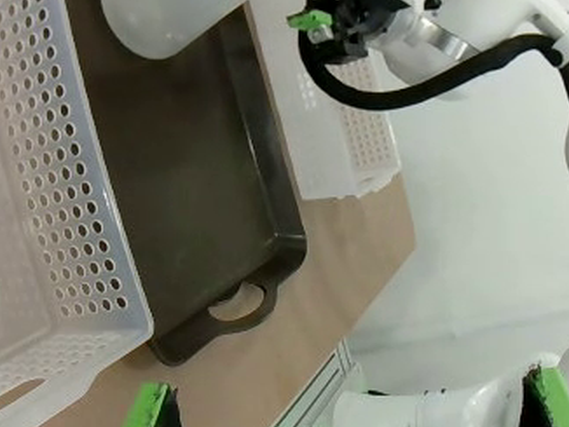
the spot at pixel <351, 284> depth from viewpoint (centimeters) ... 84.7
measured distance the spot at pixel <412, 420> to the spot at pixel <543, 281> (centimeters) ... 114.0
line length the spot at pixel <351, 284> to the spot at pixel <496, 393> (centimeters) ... 37.4
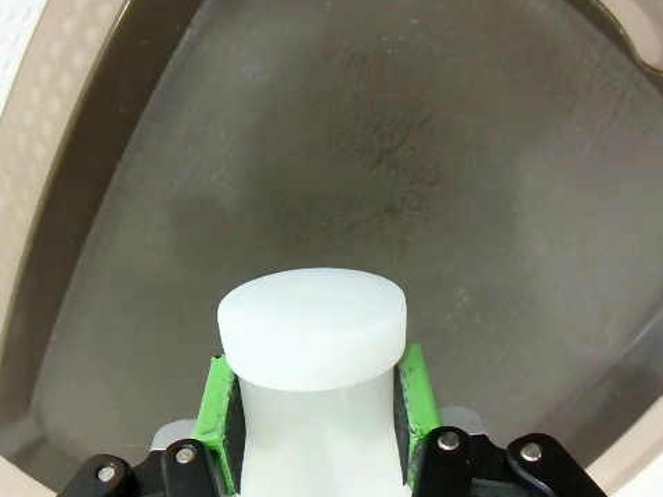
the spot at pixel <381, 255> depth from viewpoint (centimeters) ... 21.2
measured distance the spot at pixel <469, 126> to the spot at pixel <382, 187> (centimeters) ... 4.3
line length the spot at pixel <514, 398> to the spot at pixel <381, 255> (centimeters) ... 10.6
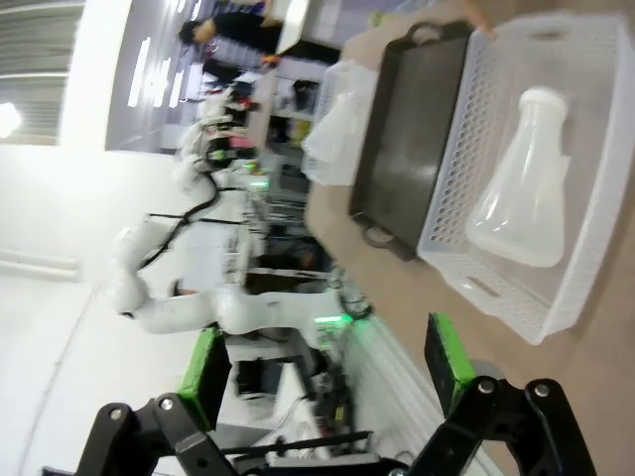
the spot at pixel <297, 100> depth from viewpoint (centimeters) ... 419.1
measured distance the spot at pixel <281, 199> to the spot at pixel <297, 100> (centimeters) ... 207.3
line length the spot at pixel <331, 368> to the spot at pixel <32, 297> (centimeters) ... 339.6
